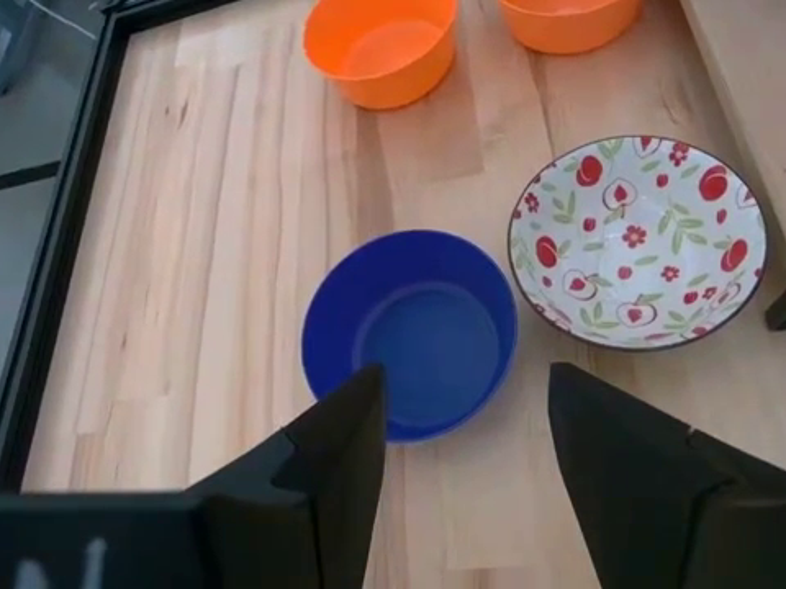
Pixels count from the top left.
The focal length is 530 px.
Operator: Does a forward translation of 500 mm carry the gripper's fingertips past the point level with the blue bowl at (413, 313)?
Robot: Yes.
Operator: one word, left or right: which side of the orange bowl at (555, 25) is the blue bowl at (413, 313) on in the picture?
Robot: Left.
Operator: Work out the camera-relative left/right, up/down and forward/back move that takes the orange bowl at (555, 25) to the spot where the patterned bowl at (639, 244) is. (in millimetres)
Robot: Right by 34 mm, then down by 153 mm, then back by 52 mm.
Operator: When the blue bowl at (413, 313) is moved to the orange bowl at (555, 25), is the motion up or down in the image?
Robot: Up.
